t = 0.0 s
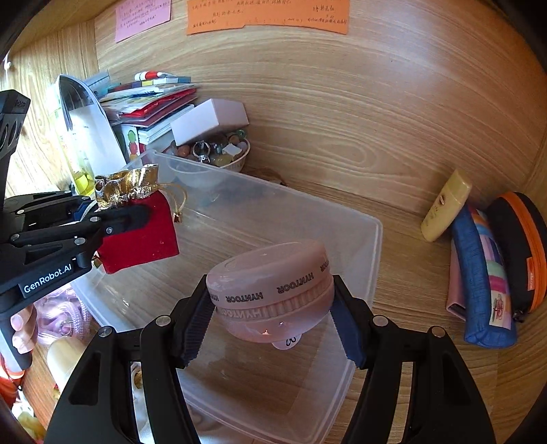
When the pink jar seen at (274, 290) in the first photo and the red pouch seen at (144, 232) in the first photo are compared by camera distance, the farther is the red pouch.
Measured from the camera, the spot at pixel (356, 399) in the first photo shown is 0.119 m away.
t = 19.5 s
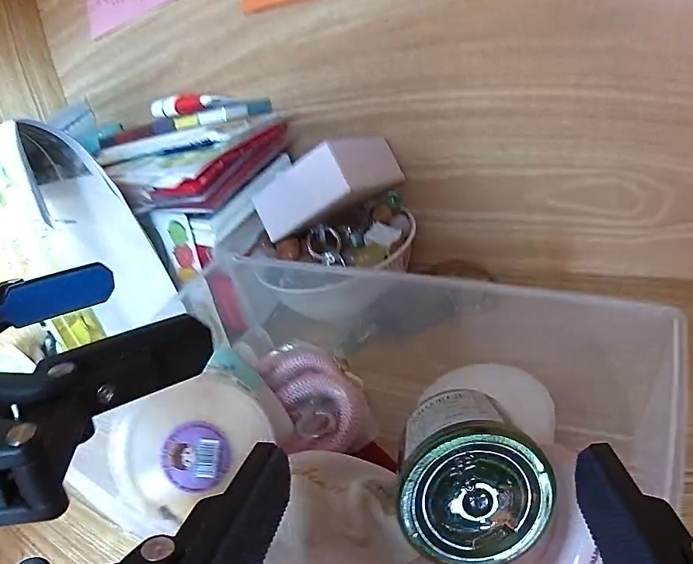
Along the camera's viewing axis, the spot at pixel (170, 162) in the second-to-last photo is 0.208 m out.
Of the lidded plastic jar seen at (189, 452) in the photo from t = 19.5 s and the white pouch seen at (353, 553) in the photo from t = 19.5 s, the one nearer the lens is the white pouch.
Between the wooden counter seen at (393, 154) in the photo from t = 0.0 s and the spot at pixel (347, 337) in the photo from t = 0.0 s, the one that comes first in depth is the spot at pixel (347, 337) in the photo from t = 0.0 s.
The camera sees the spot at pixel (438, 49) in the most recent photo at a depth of 0.270 m.
